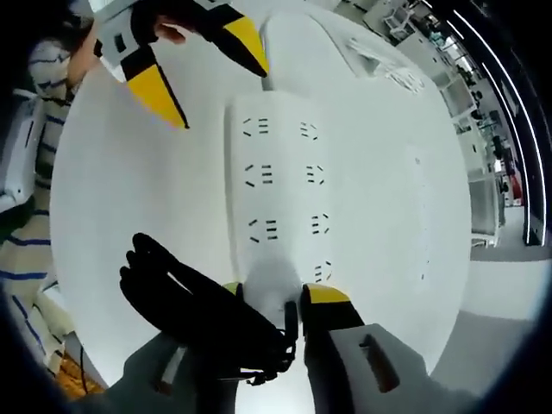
(1) farther from camera: the spot at 284,116 or the spot at 235,90? Reply in plain English.
Solution: Probably the spot at 235,90.
(2) farther from camera: the spot at 255,51 or the spot at 359,302? Reply in plain English.
Solution: Probably the spot at 359,302.
(3) farther from camera: the spot at 211,81 or the spot at 269,197? Reply in plain English.
Solution: Probably the spot at 211,81.
(4) What's the range from the camera to the spot at 302,210? Reply in plain English.
Solution: Roughly 0.154 meters.
(5) What is the distance between the spot at 255,51 and the spot at 235,90, measured point to point? Reply in plain English.
Solution: Best guess: 0.102 meters.
